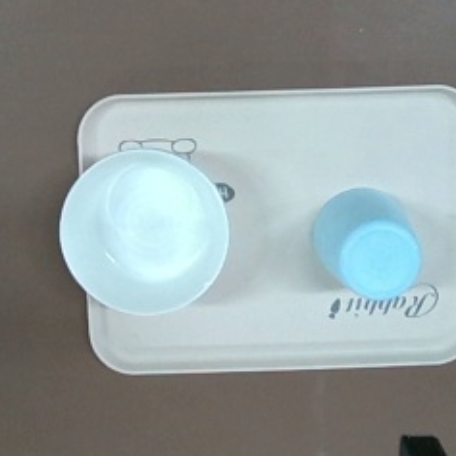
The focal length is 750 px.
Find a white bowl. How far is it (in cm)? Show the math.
Pixel: (145, 231)
Endpoints: (60, 232), (229, 232)
Apparent size = 229 - 60 = 169 px
True size ≈ 12.0 cm
Depth = focal length * true size / apparent size = 750 * 12.0 / 169 = 53.3 cm
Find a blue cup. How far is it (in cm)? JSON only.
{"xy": [370, 241], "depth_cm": 49.9}
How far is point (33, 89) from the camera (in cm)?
57.1
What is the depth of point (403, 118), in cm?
57.2
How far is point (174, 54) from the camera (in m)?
0.568
